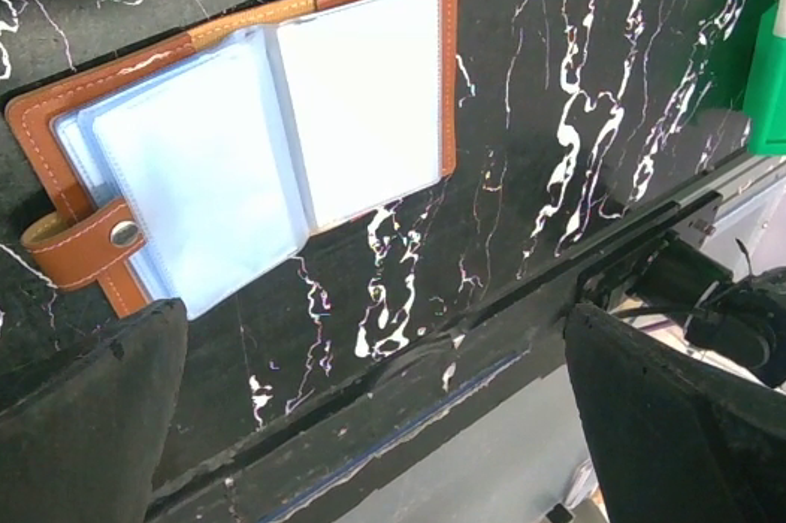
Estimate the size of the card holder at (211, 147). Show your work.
Physical size ≈ 16.7 cm
Opposite edges: (22, 239), (455, 70)
Size in the image = √((455 − 22)² + (239 − 70)²) = 465 px
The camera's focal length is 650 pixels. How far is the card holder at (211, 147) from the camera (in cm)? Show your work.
Depth = focal length × physical size ÷ size in the image = 650 × 16.7 ÷ 465 = 23.3 cm
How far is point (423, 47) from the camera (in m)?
0.240
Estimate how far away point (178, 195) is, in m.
0.214
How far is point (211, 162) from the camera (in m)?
0.216
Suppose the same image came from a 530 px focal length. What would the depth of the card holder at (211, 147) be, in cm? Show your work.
Depth = focal length × physical size ÷ size in the image = 530 × 16.7 ÷ 465 = 19.0 cm
